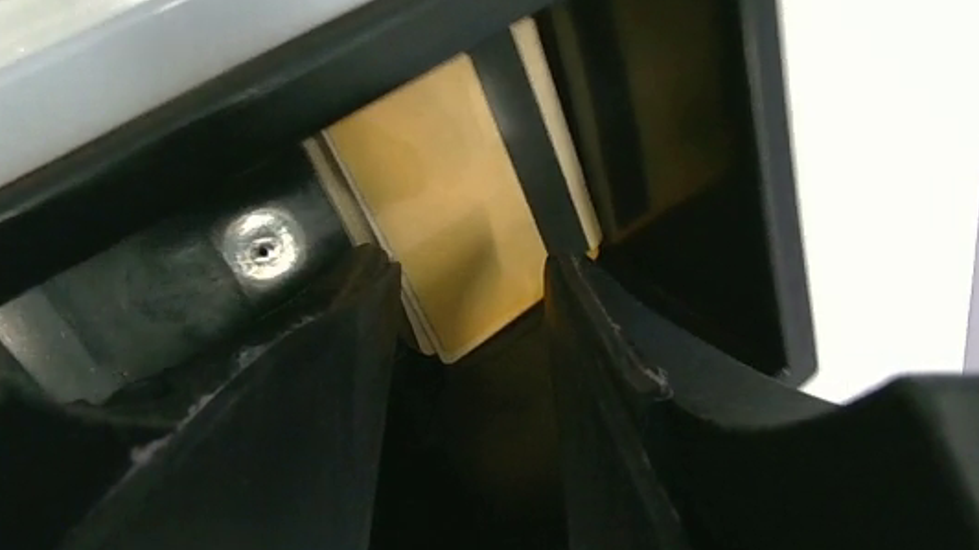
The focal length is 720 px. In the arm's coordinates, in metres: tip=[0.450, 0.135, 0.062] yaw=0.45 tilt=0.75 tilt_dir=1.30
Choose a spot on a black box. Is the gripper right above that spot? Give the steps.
Black box: at (764, 103)
Where the gripper would land: (420, 232)
Error right in the image: about 0.036 m
Error up in the image: about 0.039 m
Image right, in the arm's axes = (cos(yaw), sin(yaw)) = (cos(0.45), sin(0.45)) = (0.900, 0.435)
Image up, in the arm's axes = (-sin(yaw), cos(yaw)) = (-0.435, 0.900)
Move = error right * image right + error up * image up = 0.036 * (0.900, 0.435) + 0.039 * (-0.435, 0.900) = (0.015, 0.051) m
New position = tip + move = (0.450, 0.135) + (0.015, 0.051) = (0.465, 0.186) m
Distance to move = sqrt(0.015^2 + 0.051^2) = 0.053 m
Lined up (within 0.02 m)? 0.053 >= 0.02, so no
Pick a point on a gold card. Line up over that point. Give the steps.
Gold card: at (442, 177)
Where the gripper would land: (420, 232)
Error right in the image: about 0.005 m
Error up in the image: about 0.013 m
Image right, in the arm's axes = (cos(yaw), sin(yaw)) = (cos(0.45), sin(0.45)) = (0.900, 0.435)
Image up, in the arm's axes = (-sin(yaw), cos(yaw)) = (-0.435, 0.900)
Move = error right * image right + error up * image up = 0.005 * (0.900, 0.435) + 0.013 * (-0.435, 0.900) = (-0.001, 0.014) m
New position = tip + move = (0.450, 0.135) + (-0.001, 0.014) = (0.449, 0.149) m
Distance to move = sqrt((-0.001)^2 + 0.014^2) = 0.014 m
Already lined up (within 0.02 m)? 0.014 < 0.02, so yes
